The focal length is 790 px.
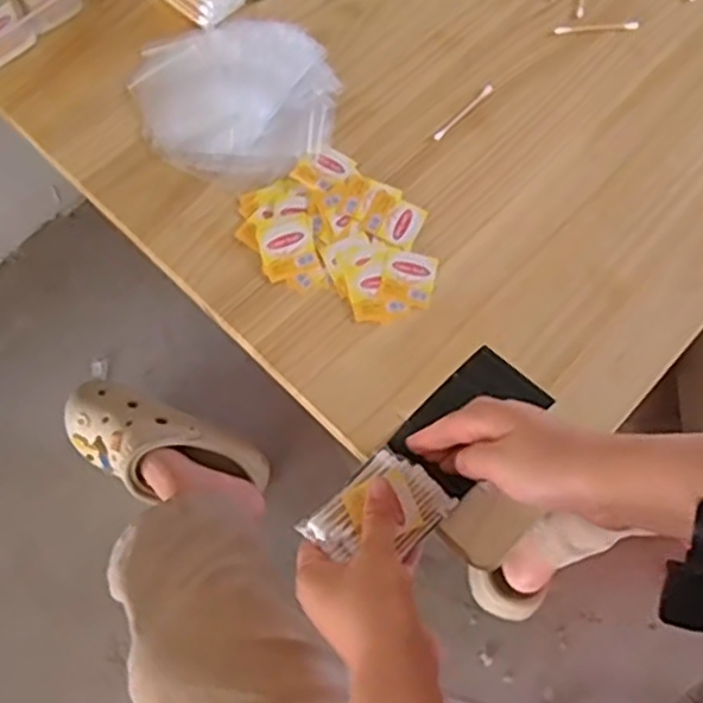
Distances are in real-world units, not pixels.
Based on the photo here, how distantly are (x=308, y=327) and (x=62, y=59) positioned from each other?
0.34 metres

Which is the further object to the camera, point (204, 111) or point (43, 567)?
point (43, 567)

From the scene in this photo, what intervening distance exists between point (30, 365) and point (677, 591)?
923 millimetres

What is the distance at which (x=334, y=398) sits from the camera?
0.57 metres

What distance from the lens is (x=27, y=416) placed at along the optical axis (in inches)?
42.42

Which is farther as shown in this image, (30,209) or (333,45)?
(30,209)

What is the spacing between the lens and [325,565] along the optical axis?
490 mm

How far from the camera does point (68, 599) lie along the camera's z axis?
1.01 meters

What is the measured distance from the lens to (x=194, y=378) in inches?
44.63

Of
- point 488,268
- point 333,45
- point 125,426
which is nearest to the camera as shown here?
point 488,268

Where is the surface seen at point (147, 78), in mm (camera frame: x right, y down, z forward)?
(-172, -230, 650)

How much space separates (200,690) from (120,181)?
0.38 metres

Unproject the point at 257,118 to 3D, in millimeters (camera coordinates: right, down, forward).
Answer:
(-78, -192, 640)

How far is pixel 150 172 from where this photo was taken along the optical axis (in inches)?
24.66

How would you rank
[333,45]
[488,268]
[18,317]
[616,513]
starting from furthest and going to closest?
[18,317]
[333,45]
[488,268]
[616,513]

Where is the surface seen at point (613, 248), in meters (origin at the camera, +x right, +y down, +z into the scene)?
(0.198, -0.078, 0.605)

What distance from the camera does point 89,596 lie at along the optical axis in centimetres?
101.7

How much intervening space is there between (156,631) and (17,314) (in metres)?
0.71

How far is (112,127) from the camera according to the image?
2.171ft

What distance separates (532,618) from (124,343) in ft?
2.13

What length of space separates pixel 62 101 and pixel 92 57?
53 mm

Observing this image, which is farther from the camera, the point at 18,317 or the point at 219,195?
the point at 18,317

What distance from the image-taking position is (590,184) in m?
0.63
